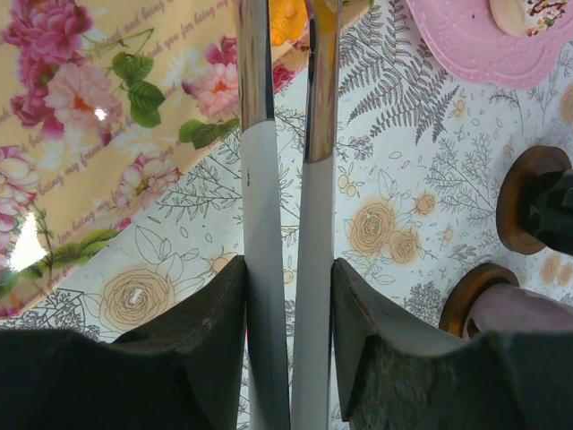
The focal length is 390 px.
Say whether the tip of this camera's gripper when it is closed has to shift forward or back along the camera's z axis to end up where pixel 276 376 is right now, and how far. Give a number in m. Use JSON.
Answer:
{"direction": "back", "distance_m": 0.028}

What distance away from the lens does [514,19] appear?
0.282 metres

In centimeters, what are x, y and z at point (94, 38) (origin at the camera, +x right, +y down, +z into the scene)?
(-9.0, -8.2, 18.2)

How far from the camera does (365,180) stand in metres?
0.281

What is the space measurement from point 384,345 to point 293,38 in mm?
201

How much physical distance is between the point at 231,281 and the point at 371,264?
8.15 inches

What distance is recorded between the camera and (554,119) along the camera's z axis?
376mm

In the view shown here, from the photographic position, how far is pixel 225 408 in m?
0.102

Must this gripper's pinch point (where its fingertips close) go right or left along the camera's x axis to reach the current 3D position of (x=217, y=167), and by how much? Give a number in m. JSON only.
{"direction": "left", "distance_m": 0.042}

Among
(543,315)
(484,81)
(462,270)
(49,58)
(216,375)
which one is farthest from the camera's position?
(462,270)

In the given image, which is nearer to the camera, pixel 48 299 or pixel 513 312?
pixel 48 299

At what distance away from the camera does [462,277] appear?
1.186 feet

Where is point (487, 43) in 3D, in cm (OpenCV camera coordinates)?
(15.7, -13.4, 29.9)

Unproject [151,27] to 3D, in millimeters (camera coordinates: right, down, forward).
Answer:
(-66, -92, 191)

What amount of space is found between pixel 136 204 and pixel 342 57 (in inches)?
6.16

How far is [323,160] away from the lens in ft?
0.430

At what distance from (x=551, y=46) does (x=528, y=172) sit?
0.356 ft

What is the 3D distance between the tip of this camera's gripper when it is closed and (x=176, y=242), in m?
0.101

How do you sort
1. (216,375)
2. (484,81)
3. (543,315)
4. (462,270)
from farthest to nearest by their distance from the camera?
(462,270) > (543,315) > (484,81) > (216,375)

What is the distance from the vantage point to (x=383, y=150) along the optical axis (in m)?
0.283

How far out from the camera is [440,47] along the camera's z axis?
0.264 m

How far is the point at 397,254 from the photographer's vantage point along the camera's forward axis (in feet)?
1.030

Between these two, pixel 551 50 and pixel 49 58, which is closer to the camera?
pixel 49 58

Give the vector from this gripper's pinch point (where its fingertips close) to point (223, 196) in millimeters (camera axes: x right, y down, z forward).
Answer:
(-39, -31, 84)

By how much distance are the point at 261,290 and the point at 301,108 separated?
15.1 cm

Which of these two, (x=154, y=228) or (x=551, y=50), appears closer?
(x=154, y=228)

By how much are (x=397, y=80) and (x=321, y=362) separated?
219 millimetres
